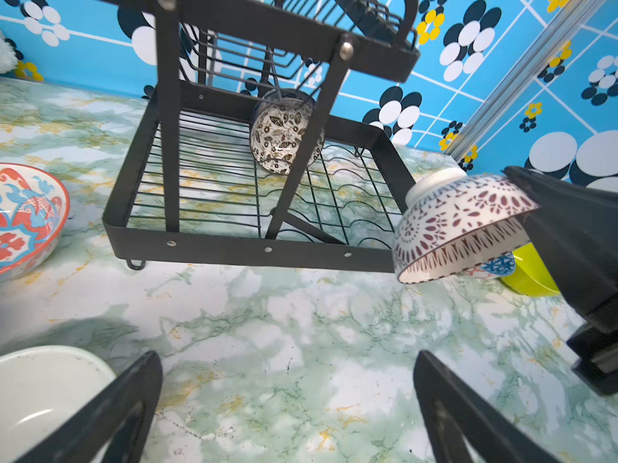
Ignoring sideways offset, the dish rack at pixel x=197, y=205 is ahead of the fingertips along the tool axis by 26.5 cm.
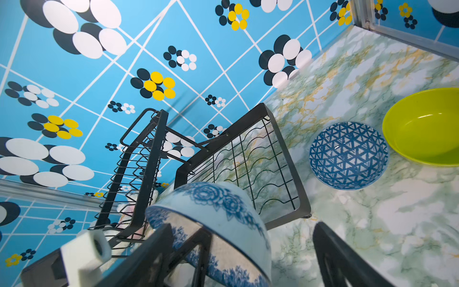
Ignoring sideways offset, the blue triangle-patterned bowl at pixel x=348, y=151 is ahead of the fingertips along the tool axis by 20.8 cm.
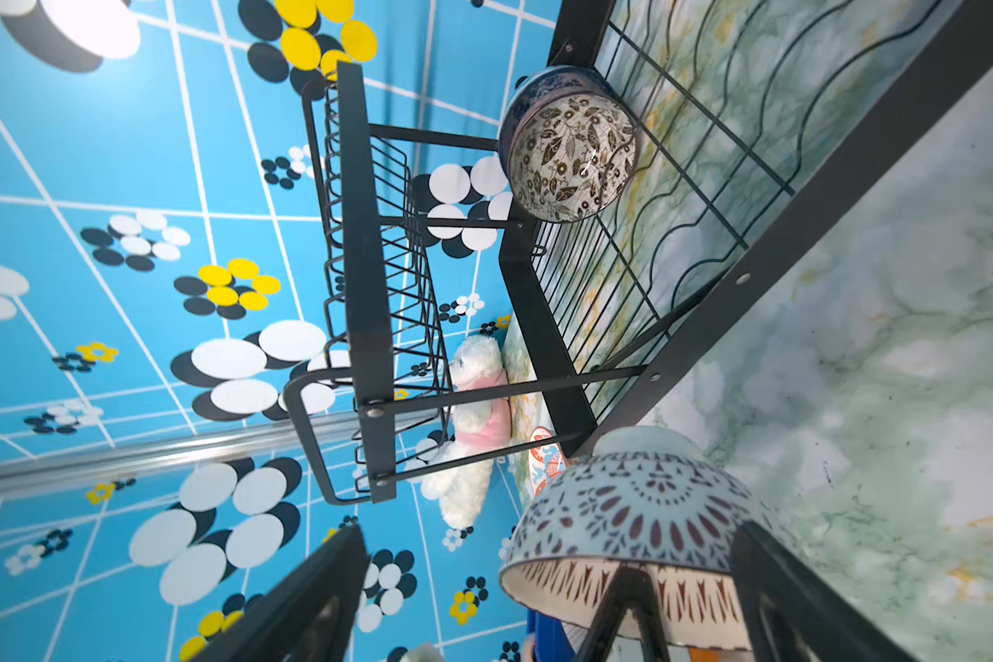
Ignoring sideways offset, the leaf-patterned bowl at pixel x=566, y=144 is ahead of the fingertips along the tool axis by 28.6 cm.
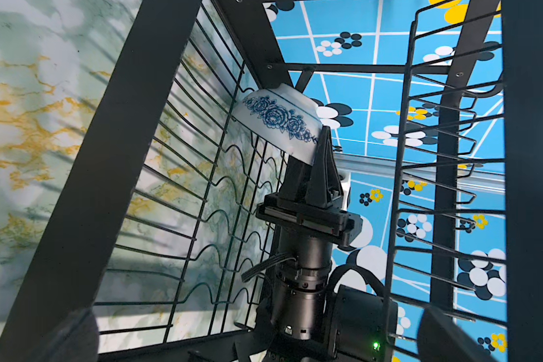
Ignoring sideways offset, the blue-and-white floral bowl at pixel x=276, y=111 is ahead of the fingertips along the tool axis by 25.4 cm.
